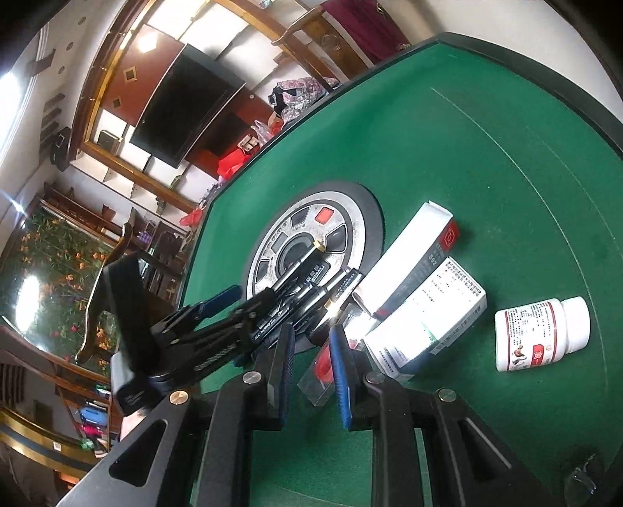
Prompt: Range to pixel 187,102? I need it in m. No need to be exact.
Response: Approximately 1.60m

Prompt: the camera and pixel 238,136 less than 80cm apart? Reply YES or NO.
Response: NO

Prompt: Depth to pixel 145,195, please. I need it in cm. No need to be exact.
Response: Approximately 250cm

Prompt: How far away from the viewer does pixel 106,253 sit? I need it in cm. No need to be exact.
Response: Approximately 246cm

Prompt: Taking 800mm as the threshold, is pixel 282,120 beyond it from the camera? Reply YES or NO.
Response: YES

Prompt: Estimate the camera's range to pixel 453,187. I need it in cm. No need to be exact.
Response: Approximately 19cm

